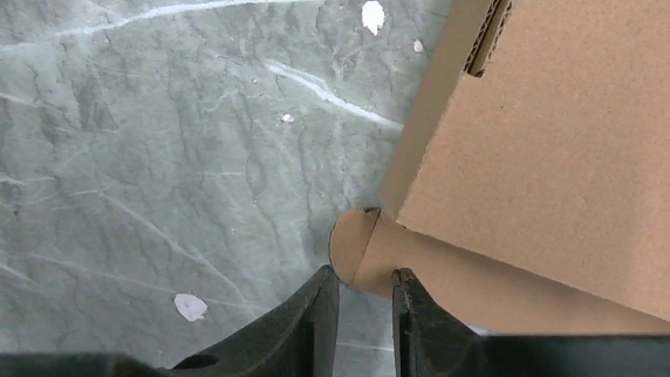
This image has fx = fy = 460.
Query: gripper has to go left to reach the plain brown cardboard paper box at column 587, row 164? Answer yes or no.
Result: no
